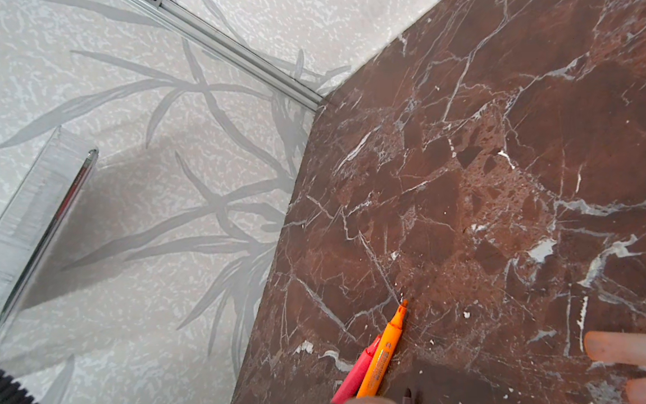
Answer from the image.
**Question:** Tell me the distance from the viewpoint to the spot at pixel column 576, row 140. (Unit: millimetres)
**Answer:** 268 millimetres.

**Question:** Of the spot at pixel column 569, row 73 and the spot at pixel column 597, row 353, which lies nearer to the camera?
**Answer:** The spot at pixel column 597, row 353.

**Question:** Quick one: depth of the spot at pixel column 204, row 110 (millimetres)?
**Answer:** 793 millimetres.

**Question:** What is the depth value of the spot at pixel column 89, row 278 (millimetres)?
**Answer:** 661 millimetres.

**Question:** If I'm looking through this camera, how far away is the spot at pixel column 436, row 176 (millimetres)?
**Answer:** 399 millimetres.

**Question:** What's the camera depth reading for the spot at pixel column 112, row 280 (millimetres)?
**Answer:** 675 millimetres.

